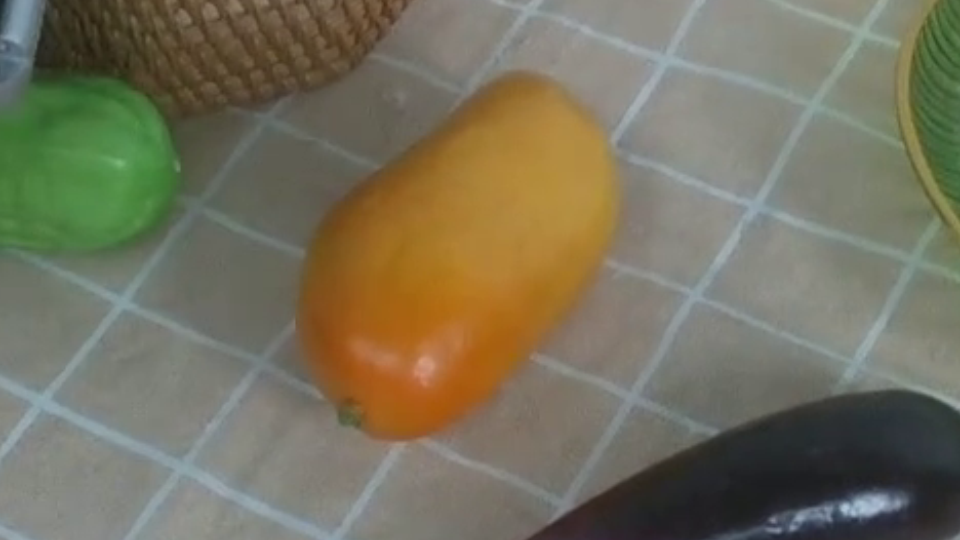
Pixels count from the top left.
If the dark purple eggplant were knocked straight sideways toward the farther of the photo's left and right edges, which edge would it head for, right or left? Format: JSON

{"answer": "left"}

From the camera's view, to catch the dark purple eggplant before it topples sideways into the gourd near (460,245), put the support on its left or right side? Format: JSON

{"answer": "left"}

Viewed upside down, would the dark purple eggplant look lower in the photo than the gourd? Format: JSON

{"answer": "no"}

